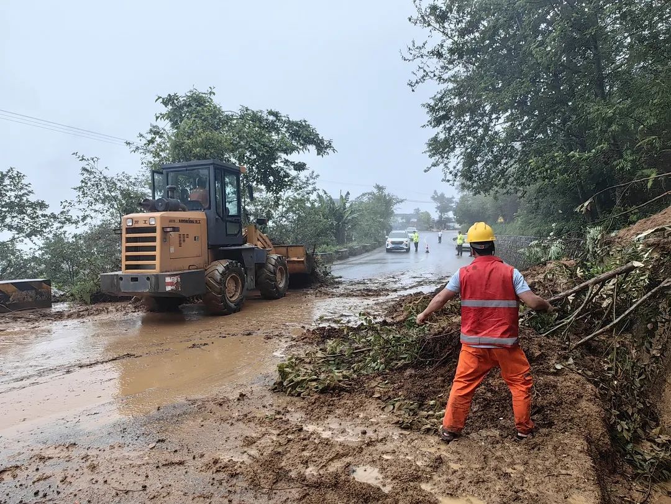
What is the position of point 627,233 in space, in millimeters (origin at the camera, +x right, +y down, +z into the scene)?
(4402, -285, 6562)

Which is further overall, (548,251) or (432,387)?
(548,251)

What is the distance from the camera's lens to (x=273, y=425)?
3639 mm

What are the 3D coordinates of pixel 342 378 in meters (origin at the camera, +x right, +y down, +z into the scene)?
(0.07, 1.30, 4.48)

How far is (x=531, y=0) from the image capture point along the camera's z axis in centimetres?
1284

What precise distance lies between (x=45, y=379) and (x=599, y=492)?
5.39 meters

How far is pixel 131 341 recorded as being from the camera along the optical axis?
6.63 m

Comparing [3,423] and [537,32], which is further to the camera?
[537,32]

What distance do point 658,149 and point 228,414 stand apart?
36.6 feet

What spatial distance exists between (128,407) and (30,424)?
2.53 ft

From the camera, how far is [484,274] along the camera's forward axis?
10.7ft

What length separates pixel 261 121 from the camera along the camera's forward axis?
16.2 m

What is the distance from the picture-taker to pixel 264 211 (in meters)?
19.1

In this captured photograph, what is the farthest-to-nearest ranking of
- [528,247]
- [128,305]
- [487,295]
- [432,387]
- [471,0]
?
[471,0] > [528,247] > [128,305] > [432,387] > [487,295]

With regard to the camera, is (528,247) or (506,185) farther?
(506,185)

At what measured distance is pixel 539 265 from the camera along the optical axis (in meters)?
9.13

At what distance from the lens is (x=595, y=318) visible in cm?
476

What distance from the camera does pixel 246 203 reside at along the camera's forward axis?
696 inches

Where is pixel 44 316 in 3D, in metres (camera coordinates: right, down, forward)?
(-5.70, 1.26, 8.54)

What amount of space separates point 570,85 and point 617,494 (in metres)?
13.3

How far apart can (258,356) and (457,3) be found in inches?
583

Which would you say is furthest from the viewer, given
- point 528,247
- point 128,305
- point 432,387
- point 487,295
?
point 528,247

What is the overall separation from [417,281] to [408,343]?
29.3ft
